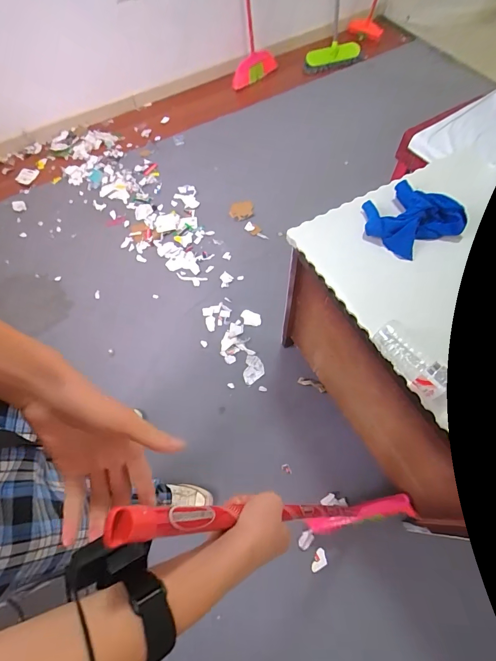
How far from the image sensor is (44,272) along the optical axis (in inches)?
64.82

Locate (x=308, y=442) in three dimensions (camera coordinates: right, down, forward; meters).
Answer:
(0.211, 0.394, 1.241)

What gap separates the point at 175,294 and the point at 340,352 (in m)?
0.859

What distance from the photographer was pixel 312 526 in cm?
112.3

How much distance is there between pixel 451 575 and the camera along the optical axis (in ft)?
3.594

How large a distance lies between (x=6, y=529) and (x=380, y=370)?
710 mm

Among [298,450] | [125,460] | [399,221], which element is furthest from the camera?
[298,450]

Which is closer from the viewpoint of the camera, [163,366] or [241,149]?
[163,366]

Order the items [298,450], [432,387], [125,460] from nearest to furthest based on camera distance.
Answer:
[125,460], [432,387], [298,450]

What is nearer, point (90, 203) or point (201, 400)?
point (201, 400)

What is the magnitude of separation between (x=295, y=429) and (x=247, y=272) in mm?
737

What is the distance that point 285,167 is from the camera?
211.6cm

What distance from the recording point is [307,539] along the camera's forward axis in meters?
1.127

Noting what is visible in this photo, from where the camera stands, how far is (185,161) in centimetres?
204.0

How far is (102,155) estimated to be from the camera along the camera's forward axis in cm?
198.3

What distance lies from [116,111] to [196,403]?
1.739m

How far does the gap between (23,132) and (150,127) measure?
0.695 meters

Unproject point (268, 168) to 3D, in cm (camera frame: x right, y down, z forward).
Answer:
(12.5, -98.6, 215.4)

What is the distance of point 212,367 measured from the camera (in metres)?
1.415

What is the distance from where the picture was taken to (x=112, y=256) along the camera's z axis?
1.679 meters

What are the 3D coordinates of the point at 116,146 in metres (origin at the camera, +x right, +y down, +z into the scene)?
(-0.724, -1.018, 1.956)

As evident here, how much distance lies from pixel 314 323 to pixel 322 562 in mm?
745

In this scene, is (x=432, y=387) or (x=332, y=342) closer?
(x=432, y=387)
